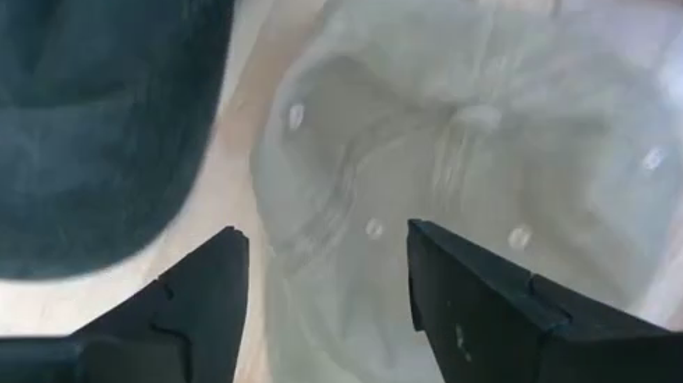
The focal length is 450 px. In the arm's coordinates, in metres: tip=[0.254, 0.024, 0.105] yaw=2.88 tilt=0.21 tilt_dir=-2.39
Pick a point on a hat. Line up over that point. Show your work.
Hat: pixel (463, 120)
Going straight down, the gripper lands at: (278, 156)
Error right in the picture: about 0.093 m
Error up in the picture: about 0.017 m
Picture right, in the arm's axes = (cos(yaw), sin(yaw)) = (cos(2.88), sin(2.88)) = (-0.966, 0.259)
Picture up, in the arm's axes = (-sin(yaw), cos(yaw)) = (-0.259, -0.966)
Move = error right * picture right + error up * picture up = 0.093 * (-0.966, 0.259) + 0.017 * (-0.259, -0.966) = (-0.094, 0.008) m
New position = tip + move = (0.254, 0.024) + (-0.094, 0.008) = (0.160, 0.032) m
Distance to move = sqrt((-0.094)^2 + 0.008^2) = 0.094 m
Lined up to begin with (within 0.02 m)? 0.094 >= 0.02, so no
